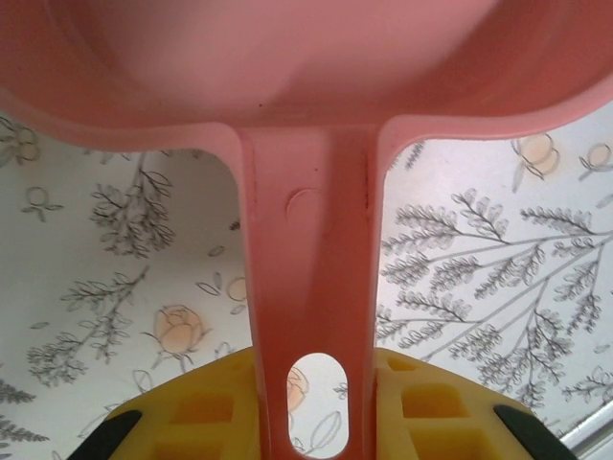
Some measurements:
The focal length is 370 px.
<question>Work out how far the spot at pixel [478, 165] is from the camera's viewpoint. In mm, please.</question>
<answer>112</answer>
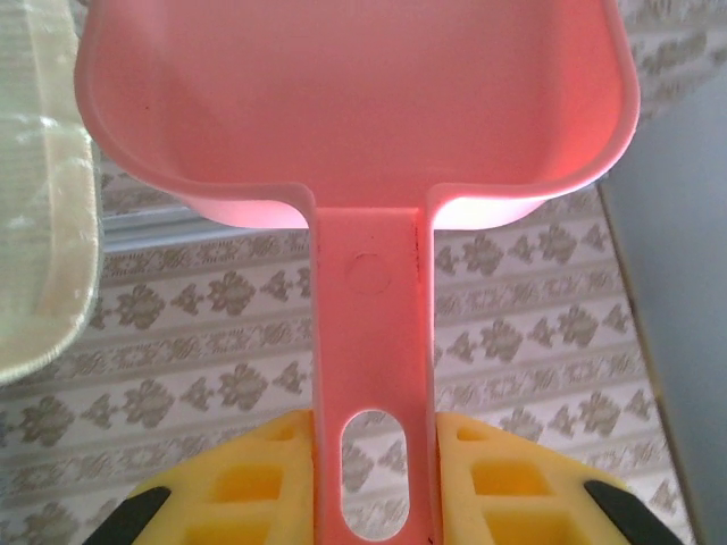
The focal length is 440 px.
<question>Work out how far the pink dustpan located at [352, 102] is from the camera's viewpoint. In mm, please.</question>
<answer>136</answer>
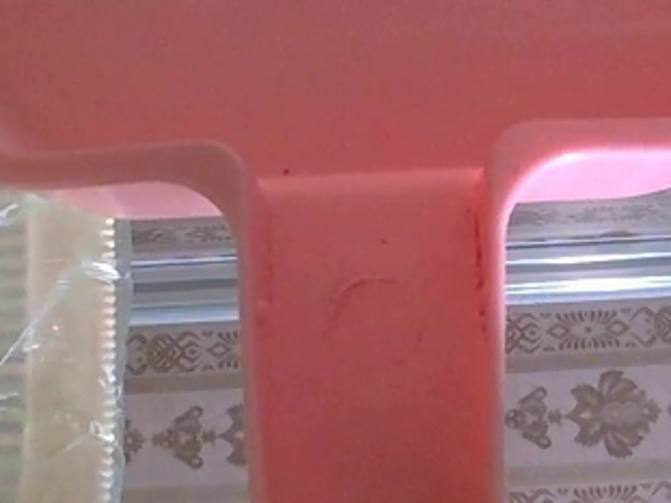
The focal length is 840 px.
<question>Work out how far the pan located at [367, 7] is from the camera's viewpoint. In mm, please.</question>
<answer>120</answer>
